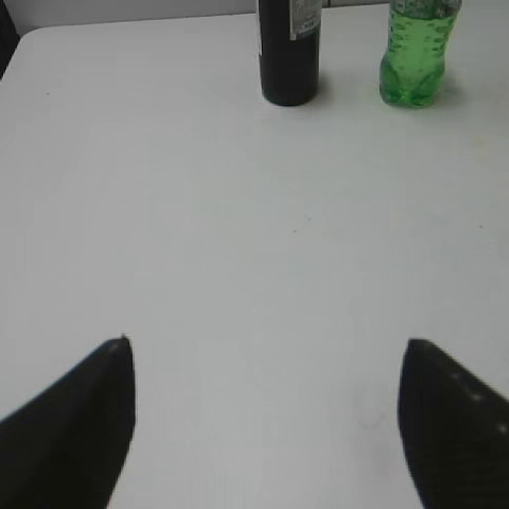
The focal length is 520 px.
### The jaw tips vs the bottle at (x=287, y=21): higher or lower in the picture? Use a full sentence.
In the picture, the jaw tips appear lower than the bottle at (x=287, y=21).

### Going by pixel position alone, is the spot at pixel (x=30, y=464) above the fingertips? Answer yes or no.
No.

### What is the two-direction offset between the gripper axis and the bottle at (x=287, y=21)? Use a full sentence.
To face the bottle at (x=287, y=21) head-on, the hand should translate 2.4cm to the right and 9.2cm up.

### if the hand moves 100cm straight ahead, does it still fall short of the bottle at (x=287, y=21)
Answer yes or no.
No

